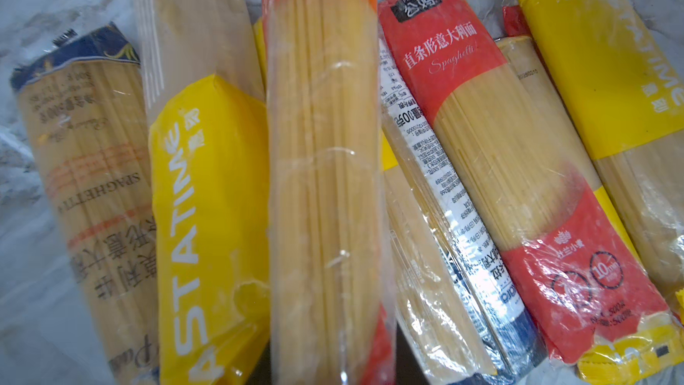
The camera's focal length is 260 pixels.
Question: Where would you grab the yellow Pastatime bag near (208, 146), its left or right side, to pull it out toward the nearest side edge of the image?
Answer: left

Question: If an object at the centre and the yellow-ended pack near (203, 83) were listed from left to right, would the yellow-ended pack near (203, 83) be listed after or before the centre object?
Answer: before

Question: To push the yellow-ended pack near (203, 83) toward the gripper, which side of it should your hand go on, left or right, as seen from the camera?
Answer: left

